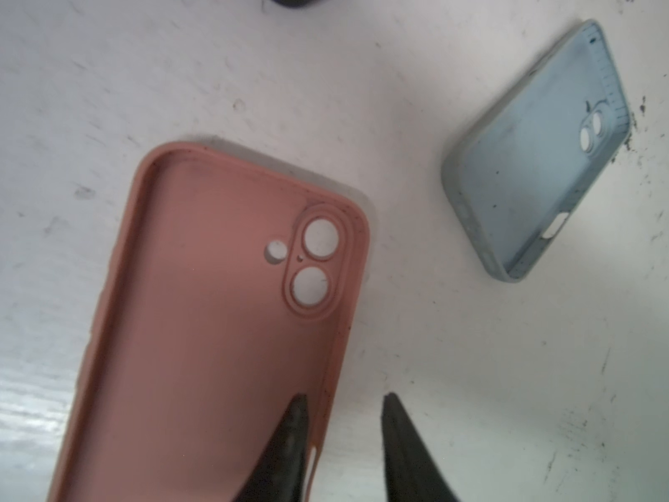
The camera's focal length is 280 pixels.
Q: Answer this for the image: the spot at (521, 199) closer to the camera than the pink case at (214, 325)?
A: no
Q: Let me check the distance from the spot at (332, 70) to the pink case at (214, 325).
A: roughly 9.7 cm
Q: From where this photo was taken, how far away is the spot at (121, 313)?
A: I'd estimate 8.6 cm.
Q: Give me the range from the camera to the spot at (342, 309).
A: About 11.4 cm from the camera.
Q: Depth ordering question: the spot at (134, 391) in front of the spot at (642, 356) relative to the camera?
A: yes
